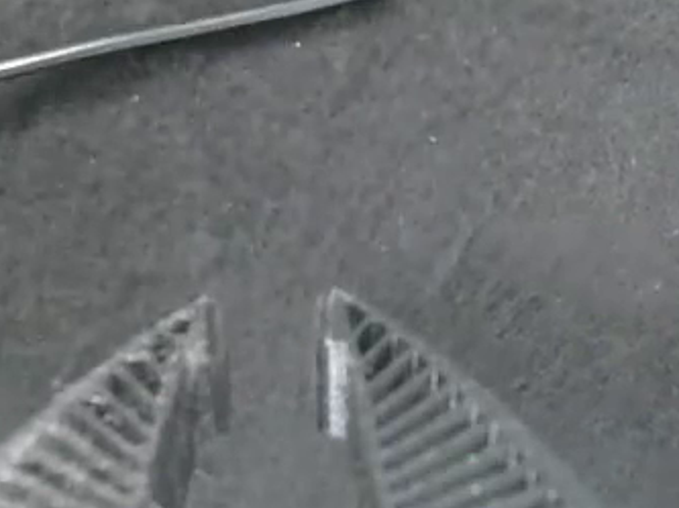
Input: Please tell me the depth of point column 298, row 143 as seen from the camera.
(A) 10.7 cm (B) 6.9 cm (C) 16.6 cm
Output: C
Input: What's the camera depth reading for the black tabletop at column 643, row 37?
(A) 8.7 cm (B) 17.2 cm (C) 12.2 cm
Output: B
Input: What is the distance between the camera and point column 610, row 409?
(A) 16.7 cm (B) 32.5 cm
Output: A
